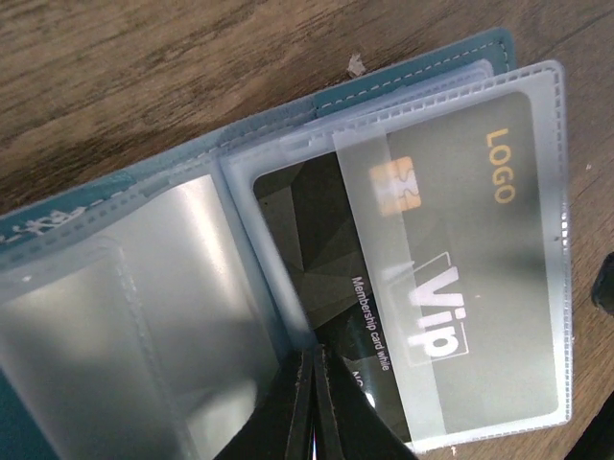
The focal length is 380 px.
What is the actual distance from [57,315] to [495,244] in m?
0.09

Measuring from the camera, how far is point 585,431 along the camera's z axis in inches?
8.42

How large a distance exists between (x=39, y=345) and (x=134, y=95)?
0.05m

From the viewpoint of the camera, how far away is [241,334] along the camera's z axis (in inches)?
3.30

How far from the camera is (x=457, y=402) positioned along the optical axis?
0.321 feet

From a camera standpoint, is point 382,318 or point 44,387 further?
point 382,318

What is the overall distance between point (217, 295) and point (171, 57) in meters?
0.05

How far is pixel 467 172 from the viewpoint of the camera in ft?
0.24

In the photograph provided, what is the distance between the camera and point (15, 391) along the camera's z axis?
65 millimetres

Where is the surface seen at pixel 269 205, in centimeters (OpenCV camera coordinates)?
(-0.8, -0.6, 7.6)

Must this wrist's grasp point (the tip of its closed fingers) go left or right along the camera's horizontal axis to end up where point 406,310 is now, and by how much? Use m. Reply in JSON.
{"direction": "right", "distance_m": 0.021}

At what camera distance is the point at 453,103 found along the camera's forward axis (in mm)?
69

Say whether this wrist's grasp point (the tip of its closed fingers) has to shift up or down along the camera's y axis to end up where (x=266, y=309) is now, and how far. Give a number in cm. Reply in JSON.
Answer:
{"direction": "up", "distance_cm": 1.7}

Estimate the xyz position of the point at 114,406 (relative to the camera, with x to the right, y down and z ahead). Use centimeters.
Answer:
(-3.9, 3.4, 7.4)

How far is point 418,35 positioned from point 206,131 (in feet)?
0.20

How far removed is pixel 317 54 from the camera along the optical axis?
0.281 feet

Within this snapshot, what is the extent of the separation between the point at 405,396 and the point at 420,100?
7.3 cm

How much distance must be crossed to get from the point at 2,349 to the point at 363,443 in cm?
6.1

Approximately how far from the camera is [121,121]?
0.07 m

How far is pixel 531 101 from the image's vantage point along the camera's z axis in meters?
0.07

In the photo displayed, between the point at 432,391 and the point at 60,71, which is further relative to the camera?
the point at 432,391

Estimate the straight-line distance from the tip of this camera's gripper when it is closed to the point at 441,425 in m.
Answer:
0.04

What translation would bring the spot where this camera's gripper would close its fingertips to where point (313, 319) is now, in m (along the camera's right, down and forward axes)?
(0.000, -0.015, -0.008)

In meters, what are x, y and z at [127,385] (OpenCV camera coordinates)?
(-0.037, 0.030, 0.074)
